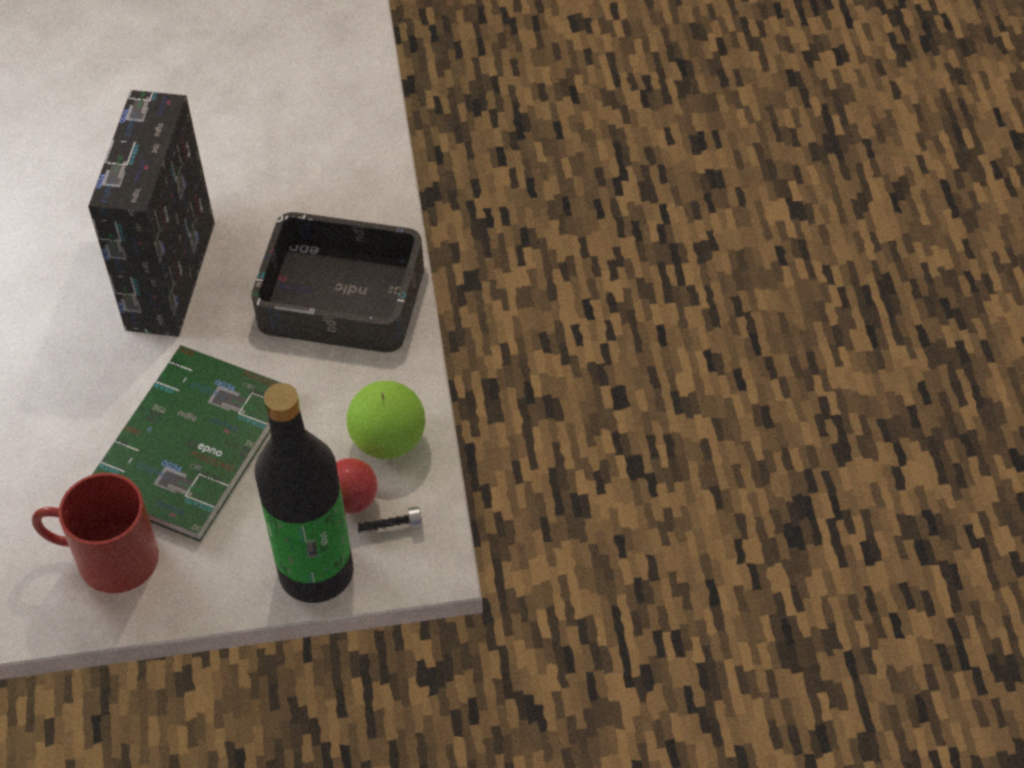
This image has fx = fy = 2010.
**Question:** Am I right that the point at (508, 441) is closer to the camera than the point at (199, 234), or not? Reply YES or NO.
**Answer:** NO

**Question:** How far apart are the box at (153, 212) and the bolt at (395, 521) in real space, point to point? I need it in m.
**Answer:** 0.40 metres

**Question:** what depth is the box at (153, 212) at
I need it in m.
**Answer:** 2.04 metres

**Question:** Measure the point at (193, 287) to the point at (117, 505), straight line. I need it in m.
**Answer:** 0.31 metres

**Question:** How far away does the mug at (104, 519) sit from the point where this was shot? I need it in m.
**Answer:** 2.03 metres

